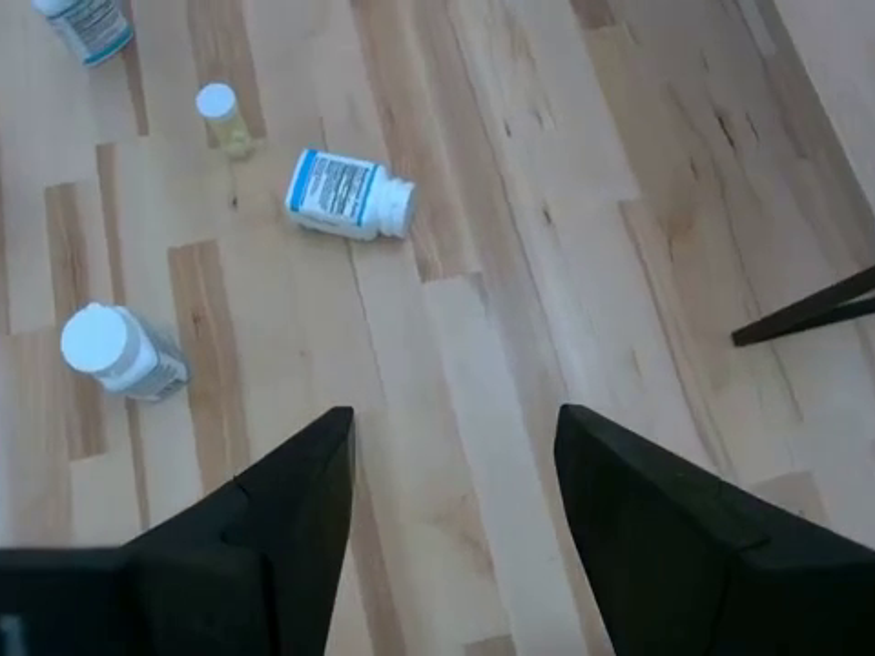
width of the white cap @ column 93, row 339? -> ~4.1cm.
What distance separates the white-capped bottle @ column 97, row 39 from the camera? -> ~46.1cm.
